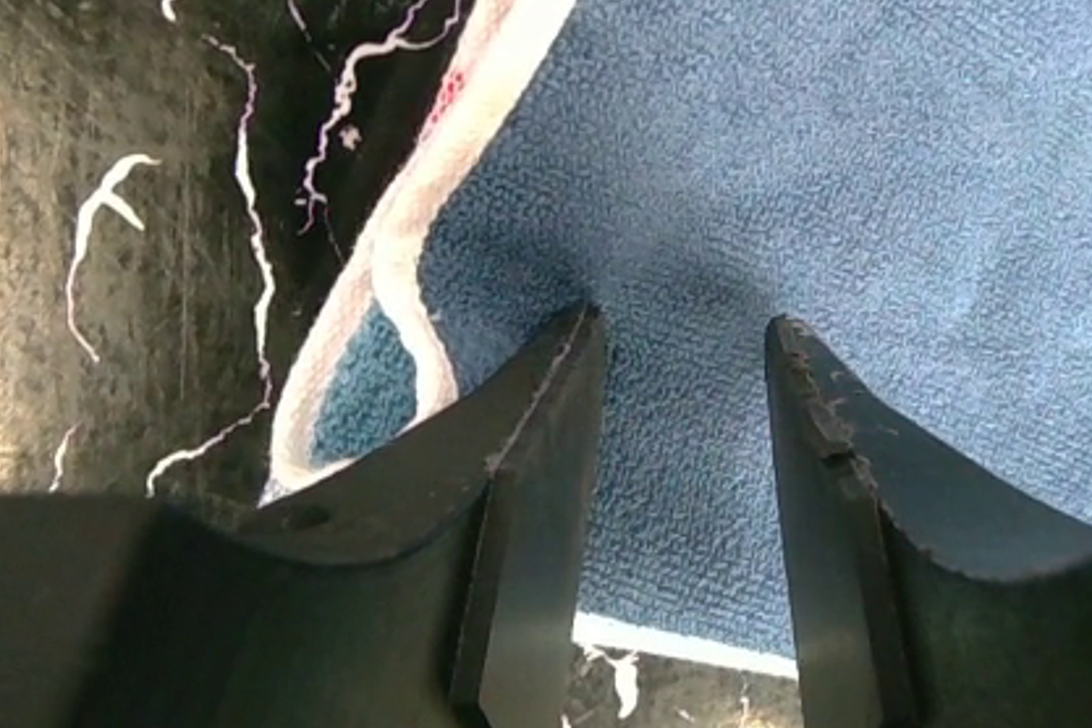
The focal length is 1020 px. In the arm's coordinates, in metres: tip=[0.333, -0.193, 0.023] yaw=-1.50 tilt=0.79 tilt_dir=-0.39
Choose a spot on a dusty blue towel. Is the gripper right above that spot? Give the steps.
Dusty blue towel: pixel (784, 64)
Where the gripper would land: (675, 346)
Gap right in the picture ≈ 0.013 m
Gap up in the picture ≈ 0.041 m
Picture right, in the arm's axes = (cos(yaw), sin(yaw)) = (cos(-1.50), sin(-1.50)) = (0.071, -0.997)
Picture up, in the arm's axes = (-sin(yaw), cos(yaw)) = (0.997, 0.071)
Move = gap right * picture right + gap up * picture up = 0.013 * (0.071, -0.997) + 0.041 * (0.997, 0.071) = (0.042, -0.010) m
Goal = tip + move = (0.333, -0.193) + (0.042, -0.010) = (0.375, -0.203) m
Distance to move = sqrt(0.042^2 + (-0.010)^2) = 0.043 m
Lined up (within 0.02 m)? 0.043 >= 0.02, so no
